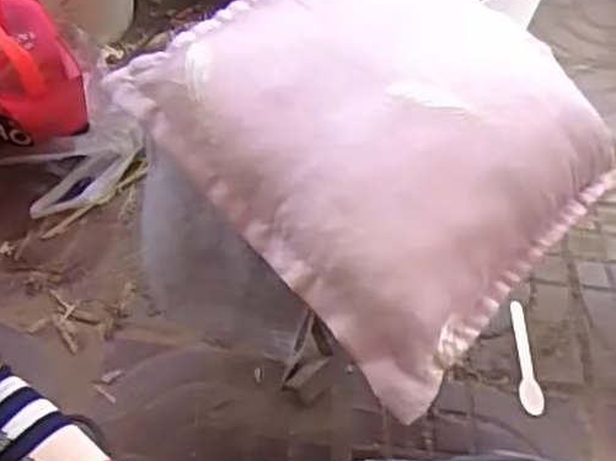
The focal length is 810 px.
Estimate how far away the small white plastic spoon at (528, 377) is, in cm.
105.3
